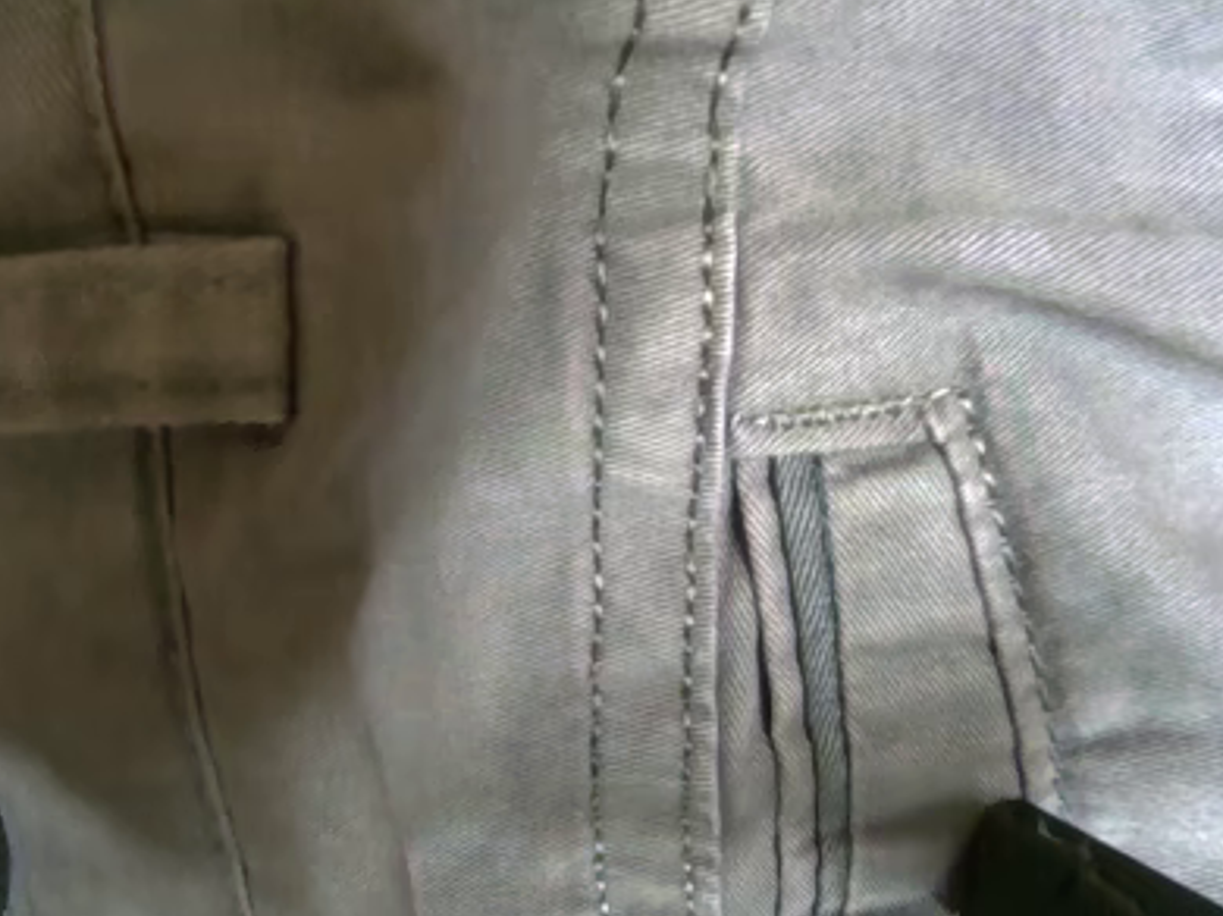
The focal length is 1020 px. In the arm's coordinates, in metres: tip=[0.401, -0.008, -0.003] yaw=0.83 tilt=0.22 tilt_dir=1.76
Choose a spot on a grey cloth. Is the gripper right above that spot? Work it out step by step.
Grey cloth: pixel (863, 478)
Spot straight below the gripper: (477, 840)
Offset right in the image: about 0.031 m
Offset up in the image: about 0.036 m
Image right, in the arm's axes = (cos(yaw), sin(yaw)) = (cos(0.83), sin(0.83)) = (0.675, 0.738)
Image up, in the arm's axes = (-sin(yaw), cos(yaw)) = (-0.738, 0.675)
Move = offset right * image right + offset up * image up = 0.031 * (0.675, 0.738) + 0.036 * (-0.738, 0.675) = (-0.006, 0.047) m
Target = tip + move = (0.401, -0.008) + (-0.006, 0.047) = (0.395, 0.039) m
Length of the move = sqrt((-0.006)^2 + 0.047^2) = 0.047 m
Lined up (within 0.02 m)? 0.047 >= 0.02, so no
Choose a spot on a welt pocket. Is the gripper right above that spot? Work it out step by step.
Welt pocket: pixel (123, 334)
Spot straight below the gripper: (477, 840)
Offset right in the image: about -0.029 m
Offset up in the image: about 0.047 m
Image right, in the arm's axes = (cos(yaw), sin(yaw)) = (cos(0.83), sin(0.83)) = (0.675, 0.738)
Image up, in the arm's axes = (-sin(yaw), cos(yaw)) = (-0.738, 0.675)
Move = offset right * image right + offset up * image up = -0.029 * (0.675, 0.738) + 0.047 * (-0.738, 0.675) = (-0.054, 0.010) m
Target = tip + move = (0.401, -0.008) + (-0.054, 0.010) = (0.347, 0.002) m
Length of the move = sqrt((-0.054)^2 + 0.010^2) = 0.055 m
Lined up (within 0.02 m)? 0.055 >= 0.02, so no
